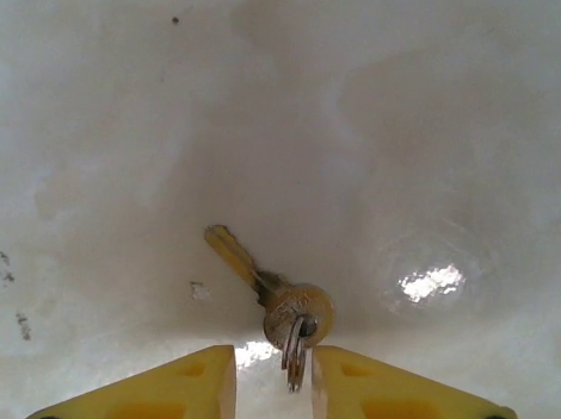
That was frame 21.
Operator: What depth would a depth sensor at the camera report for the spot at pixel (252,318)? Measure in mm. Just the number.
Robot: 103
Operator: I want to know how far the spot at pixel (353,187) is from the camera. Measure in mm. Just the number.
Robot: 95
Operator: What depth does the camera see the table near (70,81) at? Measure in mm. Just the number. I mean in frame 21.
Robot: 88
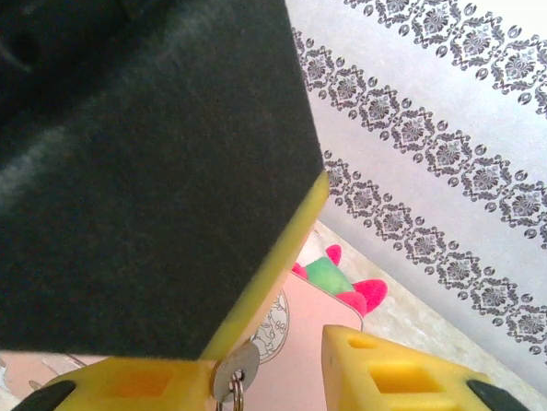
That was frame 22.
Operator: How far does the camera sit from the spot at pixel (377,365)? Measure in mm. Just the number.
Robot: 71
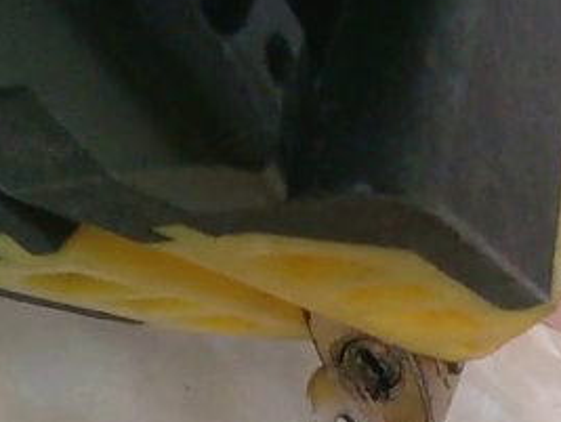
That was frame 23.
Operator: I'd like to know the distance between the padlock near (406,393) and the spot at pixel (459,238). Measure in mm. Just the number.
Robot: 54
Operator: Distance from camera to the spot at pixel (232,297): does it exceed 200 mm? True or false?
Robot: false
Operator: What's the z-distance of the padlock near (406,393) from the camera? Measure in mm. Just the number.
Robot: 106
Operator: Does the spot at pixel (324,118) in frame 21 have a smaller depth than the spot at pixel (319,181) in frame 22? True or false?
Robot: false
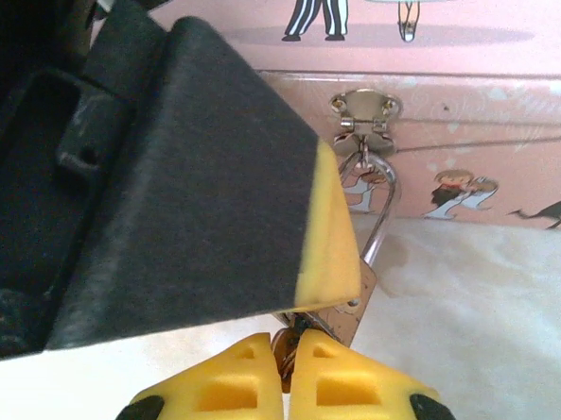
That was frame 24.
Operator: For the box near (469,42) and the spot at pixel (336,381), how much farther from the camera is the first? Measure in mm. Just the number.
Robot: 46
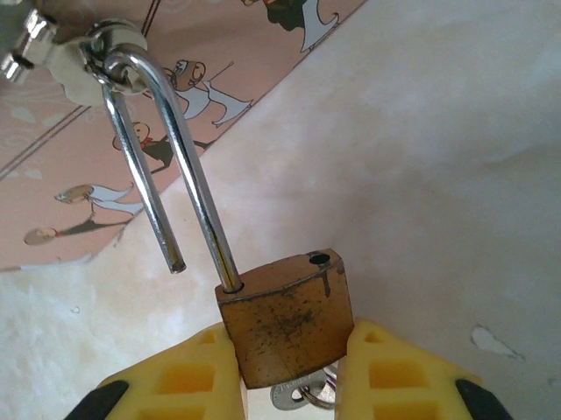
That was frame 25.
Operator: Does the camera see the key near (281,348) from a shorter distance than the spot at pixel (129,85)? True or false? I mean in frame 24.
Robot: false
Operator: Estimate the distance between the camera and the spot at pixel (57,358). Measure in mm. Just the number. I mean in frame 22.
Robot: 209
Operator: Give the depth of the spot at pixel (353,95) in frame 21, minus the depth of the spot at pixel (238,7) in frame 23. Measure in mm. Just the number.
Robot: 45
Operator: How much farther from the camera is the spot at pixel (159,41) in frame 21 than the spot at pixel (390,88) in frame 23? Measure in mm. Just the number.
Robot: 31
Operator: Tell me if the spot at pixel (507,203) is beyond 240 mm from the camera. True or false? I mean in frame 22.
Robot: true
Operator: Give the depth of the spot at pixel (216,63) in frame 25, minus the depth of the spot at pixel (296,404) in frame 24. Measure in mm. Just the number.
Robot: 36
